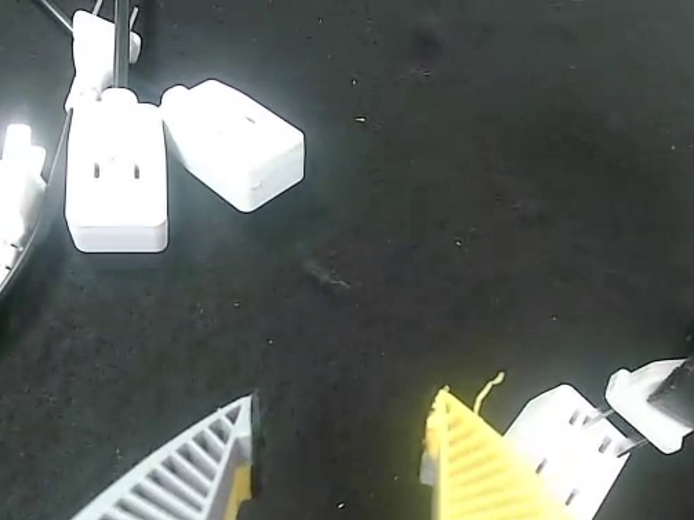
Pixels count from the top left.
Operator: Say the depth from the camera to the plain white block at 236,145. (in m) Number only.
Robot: 0.216
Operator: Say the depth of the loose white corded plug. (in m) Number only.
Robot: 0.203
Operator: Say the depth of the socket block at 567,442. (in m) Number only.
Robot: 0.187
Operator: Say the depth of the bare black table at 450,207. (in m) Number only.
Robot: 0.252
